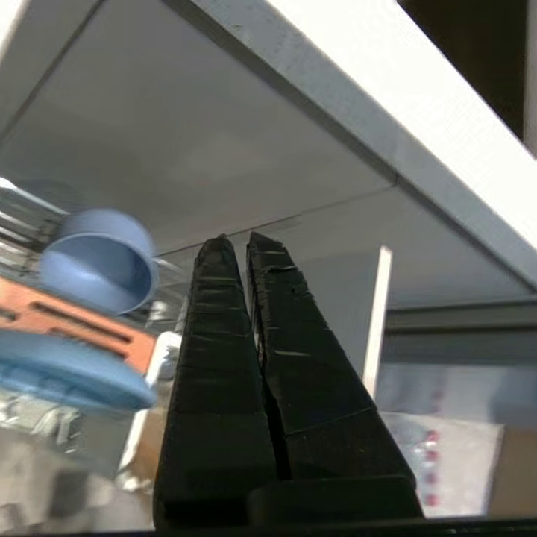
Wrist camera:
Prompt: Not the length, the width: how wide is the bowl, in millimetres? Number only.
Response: 101

